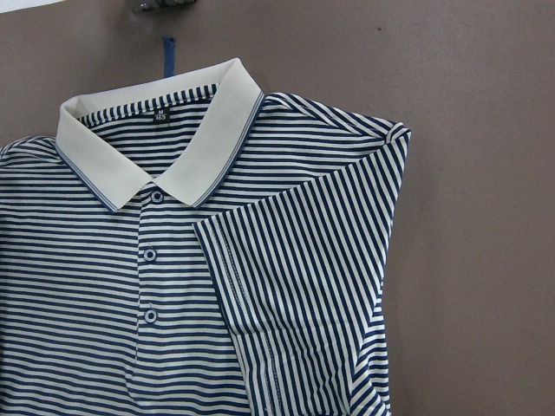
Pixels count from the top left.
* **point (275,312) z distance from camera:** 30.6 centimetres
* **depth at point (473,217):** 29.9 centimetres
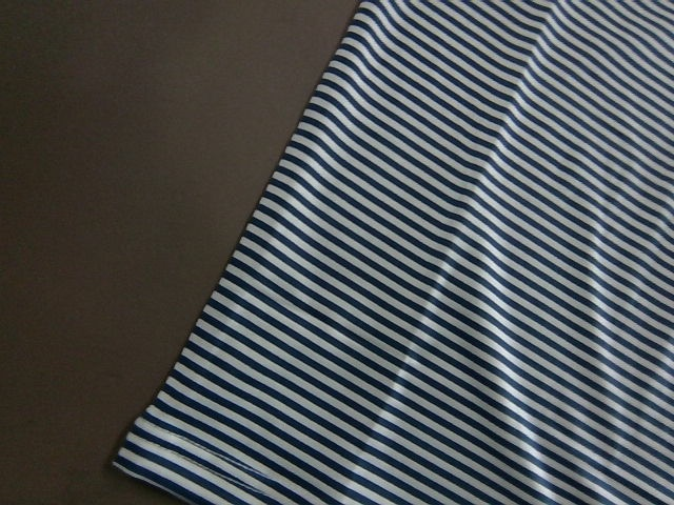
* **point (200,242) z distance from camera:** 20.2 centimetres
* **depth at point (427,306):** 21.4 centimetres
